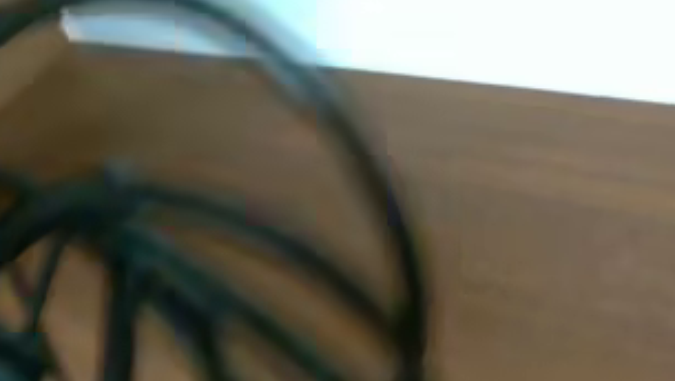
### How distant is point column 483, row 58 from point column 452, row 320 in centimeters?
Approximately 31.7 cm.

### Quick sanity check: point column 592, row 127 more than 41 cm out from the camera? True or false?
True.

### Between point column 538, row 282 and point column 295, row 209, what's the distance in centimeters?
Approximately 25.3 cm.

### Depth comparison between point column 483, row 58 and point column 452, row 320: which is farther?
Point column 483, row 58.

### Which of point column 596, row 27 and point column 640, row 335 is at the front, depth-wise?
Point column 640, row 335.

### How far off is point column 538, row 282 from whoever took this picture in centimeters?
Approximately 59.0 cm.

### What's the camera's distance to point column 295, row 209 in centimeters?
Approximately 72.6 cm.

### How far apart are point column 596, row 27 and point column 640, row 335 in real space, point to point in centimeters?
Approximately 30.1 cm.

